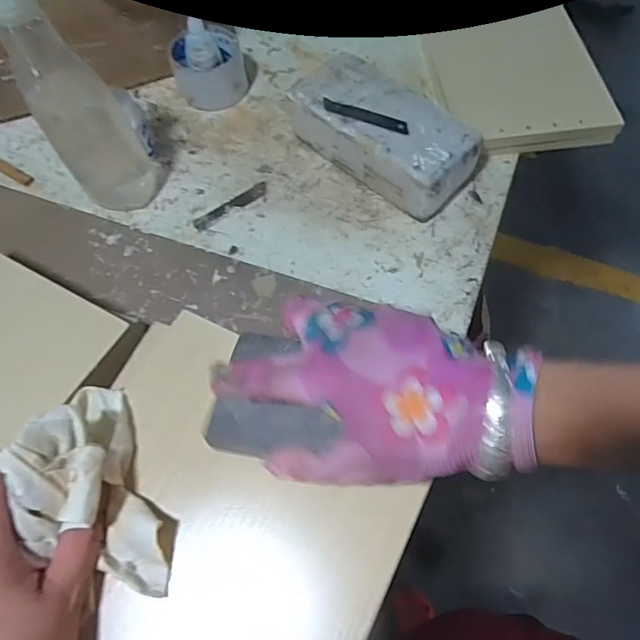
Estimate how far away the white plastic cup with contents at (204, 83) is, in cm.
59.8
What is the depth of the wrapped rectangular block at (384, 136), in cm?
55.0
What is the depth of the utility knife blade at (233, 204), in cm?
54.3
